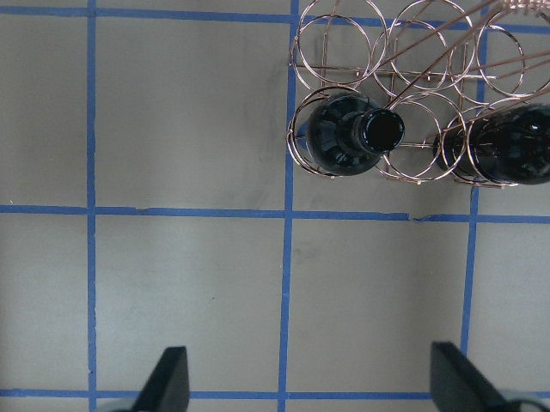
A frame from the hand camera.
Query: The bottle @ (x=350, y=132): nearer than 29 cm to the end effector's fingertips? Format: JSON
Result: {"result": true}
